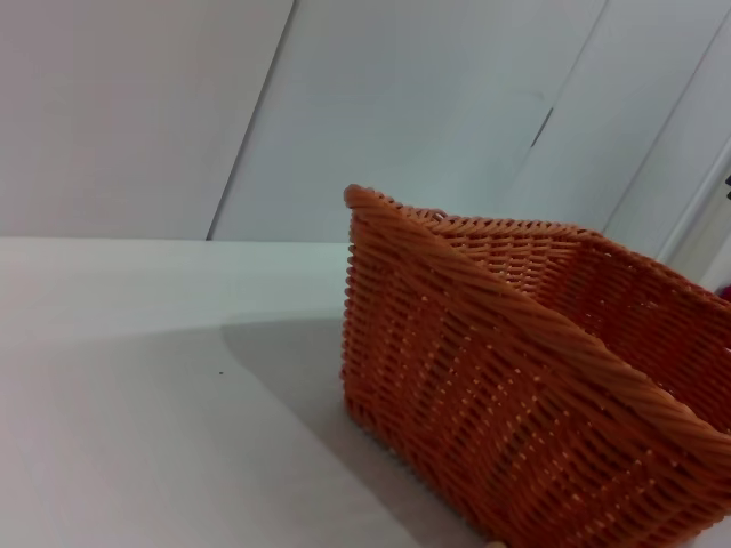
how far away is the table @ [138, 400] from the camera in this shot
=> 30.9 centimeters
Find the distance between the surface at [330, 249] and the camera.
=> 59.4 centimeters
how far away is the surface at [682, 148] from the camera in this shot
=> 101.1 centimeters
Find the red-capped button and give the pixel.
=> I can't spot any red-capped button.
